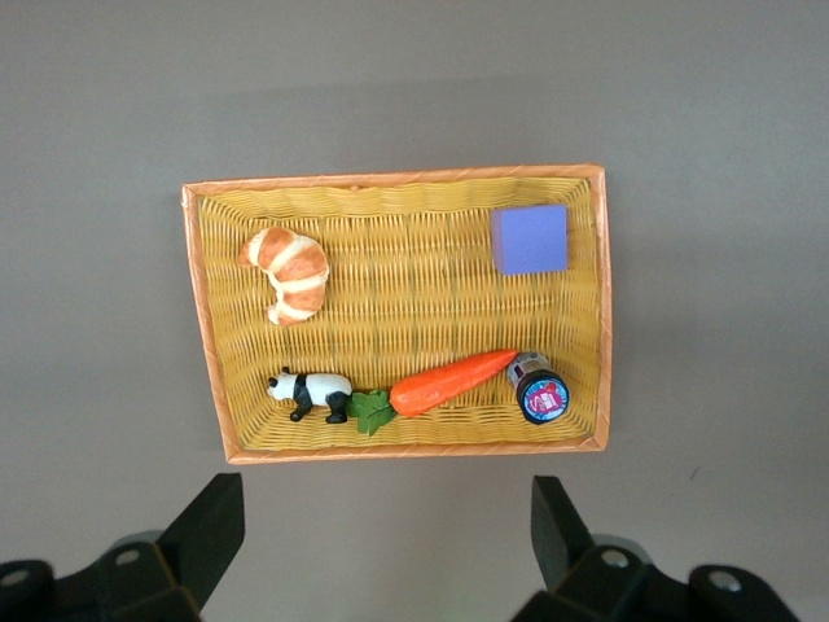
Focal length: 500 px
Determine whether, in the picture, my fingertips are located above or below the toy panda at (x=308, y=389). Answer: In the picture, the fingertips are below the toy panda at (x=308, y=389).
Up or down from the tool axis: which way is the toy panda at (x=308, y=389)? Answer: In the tool frame, pointing straight at the toy panda at (x=308, y=389) requires the gripper to move down.
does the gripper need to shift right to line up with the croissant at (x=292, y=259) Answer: Nope
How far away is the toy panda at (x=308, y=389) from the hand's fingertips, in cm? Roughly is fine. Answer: I'd put it at 38 cm.
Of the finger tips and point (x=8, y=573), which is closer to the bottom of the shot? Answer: Point (x=8, y=573) is closer to the bottom edge than the finger tips.
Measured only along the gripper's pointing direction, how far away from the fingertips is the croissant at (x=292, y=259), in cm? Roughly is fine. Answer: Close to 33 cm.
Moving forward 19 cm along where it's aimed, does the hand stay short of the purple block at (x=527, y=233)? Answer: Yep
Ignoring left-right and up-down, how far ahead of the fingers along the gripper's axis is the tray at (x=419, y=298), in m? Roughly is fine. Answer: Close to 0.38 m.
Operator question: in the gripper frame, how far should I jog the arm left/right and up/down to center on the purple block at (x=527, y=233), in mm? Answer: It's 111 mm to the right and 112 mm up in the gripper's frame.
